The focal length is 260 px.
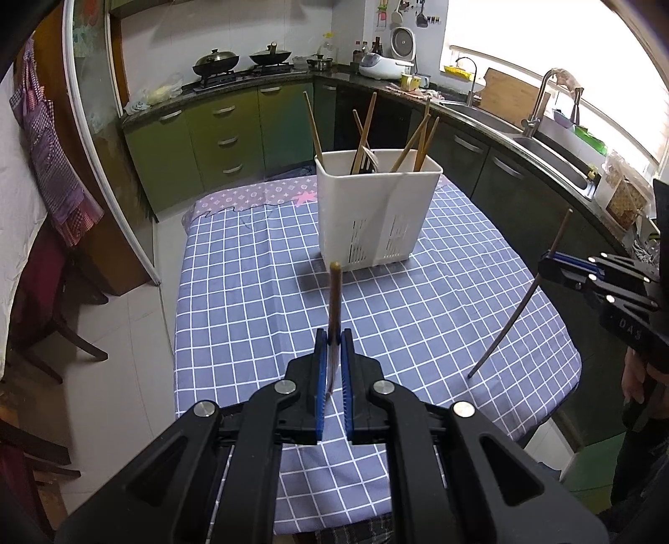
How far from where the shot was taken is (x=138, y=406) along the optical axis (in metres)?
0.787

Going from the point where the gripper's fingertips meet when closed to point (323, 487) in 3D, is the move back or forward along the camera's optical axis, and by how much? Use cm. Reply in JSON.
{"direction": "forward", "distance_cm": 6.1}

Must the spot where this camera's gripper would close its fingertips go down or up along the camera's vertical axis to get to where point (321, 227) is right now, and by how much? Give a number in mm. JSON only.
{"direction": "up", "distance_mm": 94}

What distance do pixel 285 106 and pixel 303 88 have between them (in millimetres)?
178

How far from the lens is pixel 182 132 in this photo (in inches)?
47.26

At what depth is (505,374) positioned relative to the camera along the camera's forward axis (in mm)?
268

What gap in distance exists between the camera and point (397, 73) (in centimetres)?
117.9

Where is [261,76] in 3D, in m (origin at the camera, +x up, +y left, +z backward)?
(1.318, 0.470, -1.295)

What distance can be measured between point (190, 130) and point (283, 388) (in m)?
1.693

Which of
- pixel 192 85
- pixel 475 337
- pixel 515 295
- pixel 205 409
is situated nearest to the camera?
pixel 205 409

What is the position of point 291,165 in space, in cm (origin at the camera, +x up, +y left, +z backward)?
(84.3, 31.4, -185.7)

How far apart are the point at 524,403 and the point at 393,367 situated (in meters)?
0.200

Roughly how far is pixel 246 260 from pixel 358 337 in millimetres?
204

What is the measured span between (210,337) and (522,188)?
95.2 centimetres

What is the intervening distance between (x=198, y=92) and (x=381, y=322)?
1646 mm

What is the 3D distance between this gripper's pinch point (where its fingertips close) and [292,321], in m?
0.195

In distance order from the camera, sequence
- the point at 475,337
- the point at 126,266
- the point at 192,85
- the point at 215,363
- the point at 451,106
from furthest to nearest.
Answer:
1. the point at 192,85
2. the point at 126,266
3. the point at 451,106
4. the point at 475,337
5. the point at 215,363

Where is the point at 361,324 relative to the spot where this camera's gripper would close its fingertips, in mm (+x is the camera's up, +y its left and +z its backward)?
(-28, -38, -187)

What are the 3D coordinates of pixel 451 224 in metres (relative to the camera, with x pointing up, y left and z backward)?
(0.098, -0.233, -0.456)

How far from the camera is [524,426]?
21.6cm

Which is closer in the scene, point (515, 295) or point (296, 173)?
point (515, 295)

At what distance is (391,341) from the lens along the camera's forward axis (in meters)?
0.303

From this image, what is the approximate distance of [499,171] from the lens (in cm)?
71.4

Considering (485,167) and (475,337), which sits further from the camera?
(485,167)

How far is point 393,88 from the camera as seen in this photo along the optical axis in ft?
3.336

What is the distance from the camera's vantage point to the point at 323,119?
1.528m

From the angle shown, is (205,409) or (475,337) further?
(475,337)
